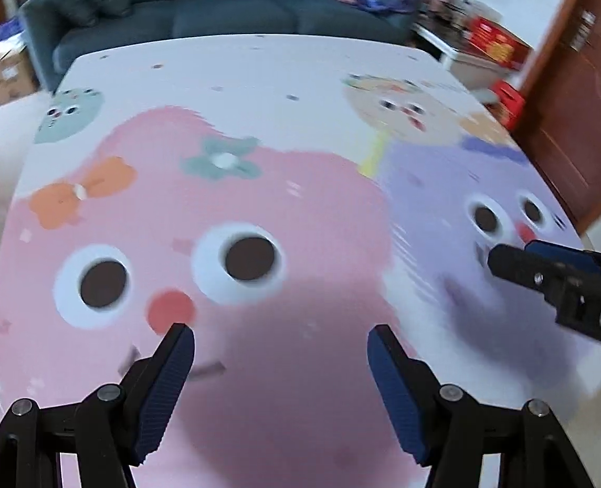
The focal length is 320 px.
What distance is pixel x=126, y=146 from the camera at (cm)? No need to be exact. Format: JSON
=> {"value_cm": 25}
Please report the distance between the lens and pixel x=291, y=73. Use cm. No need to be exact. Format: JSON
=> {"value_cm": 36}
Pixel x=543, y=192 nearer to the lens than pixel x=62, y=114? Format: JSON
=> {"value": false}
